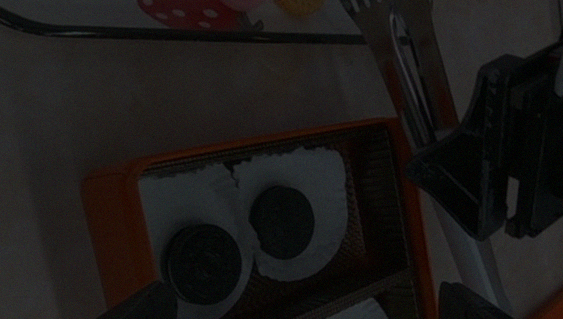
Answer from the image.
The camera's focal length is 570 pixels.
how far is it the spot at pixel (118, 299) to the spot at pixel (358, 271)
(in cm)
17.5cm
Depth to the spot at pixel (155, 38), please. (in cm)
31.8cm
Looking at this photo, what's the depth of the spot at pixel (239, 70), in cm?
36.8cm
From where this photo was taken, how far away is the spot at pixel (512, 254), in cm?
55.4cm
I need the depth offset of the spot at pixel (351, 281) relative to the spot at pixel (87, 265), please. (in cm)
7.9cm
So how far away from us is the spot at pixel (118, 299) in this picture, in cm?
28.3cm
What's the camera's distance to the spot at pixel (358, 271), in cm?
39.3cm
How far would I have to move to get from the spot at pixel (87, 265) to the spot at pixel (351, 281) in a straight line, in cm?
16.9cm
